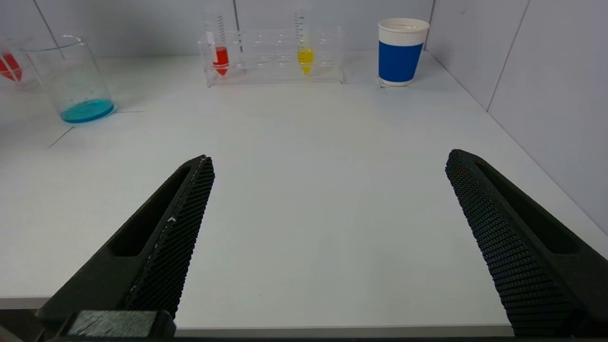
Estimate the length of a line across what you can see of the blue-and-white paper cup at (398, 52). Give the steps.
Real size ≈ 6.2 cm
Endpoints: (379, 52), (421, 52)
Size in the image = 421 - 379 = 42 px
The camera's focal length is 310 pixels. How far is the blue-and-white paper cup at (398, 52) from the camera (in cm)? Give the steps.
Distance = focal length · real size / size in the image = 310 · 6.2 / 42 = 45.8 cm
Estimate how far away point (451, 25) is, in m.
0.544
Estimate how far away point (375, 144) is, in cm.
37.7
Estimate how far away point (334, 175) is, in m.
0.332
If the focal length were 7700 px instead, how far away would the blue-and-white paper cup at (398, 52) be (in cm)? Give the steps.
Distance = focal length · real size / size in the image = 7700 · 6.2 / 42 = 1136.7 cm
